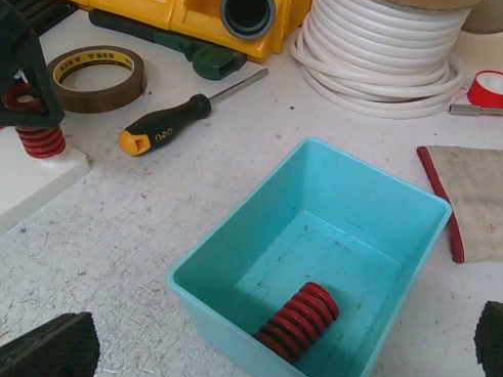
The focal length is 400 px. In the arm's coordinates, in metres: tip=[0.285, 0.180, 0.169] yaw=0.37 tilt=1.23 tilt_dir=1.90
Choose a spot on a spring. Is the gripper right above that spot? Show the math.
Spring: pixel (311, 310)
Where the gripper would land: below the picture
Offset right in the picture ≈ 0.030 m
Offset up in the picture ≈ 0.070 m
Picture right, in the arm's axes = (cos(yaw), sin(yaw)) = (cos(0.37), sin(0.37)) = (0.932, 0.362)
Picture up, in the arm's axes = (-sin(yaw), cos(yaw)) = (-0.362, 0.932)
Move = offset right × picture right + offset up × picture up = 0.030 × (0.932, 0.362) + 0.070 × (-0.362, 0.932) = (0.003, 0.076) m
Goal = tip + move = (0.285, 0.180) + (0.003, 0.076) = (0.288, 0.256) m
Length of the move = √(0.003² + 0.076²) = 0.076 m
Lined up (within 0.02 m)? 0.076 ≥ 0.02, so no
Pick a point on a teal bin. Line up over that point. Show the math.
Teal bin: pixel (332, 222)
Where the gripper would land: below the picture
Offset right in the picture ≈ 0.055 m
Offset up in the picture ≈ 0.158 m
Picture right, in the arm's axes = (cos(yaw), sin(yaw)) = (cos(0.37), sin(0.37)) = (0.932, 0.362)
Picture up, in the arm's axes = (-sin(yaw), cos(yaw)) = (-0.362, 0.932)
Move = offset right × picture right + offset up × picture up = 0.055 × (0.932, 0.362) + 0.158 × (-0.362, 0.932) = (-0.006, 0.167) m
Goal = tip + move = (0.285, 0.180) + (-0.006, 0.167) = (0.279, 0.347) m
Length of the move = √((-0.006)² + 0.167²) = 0.167 m
Already lined up (within 0.02 m)? 0.167 ≥ 0.02, so no
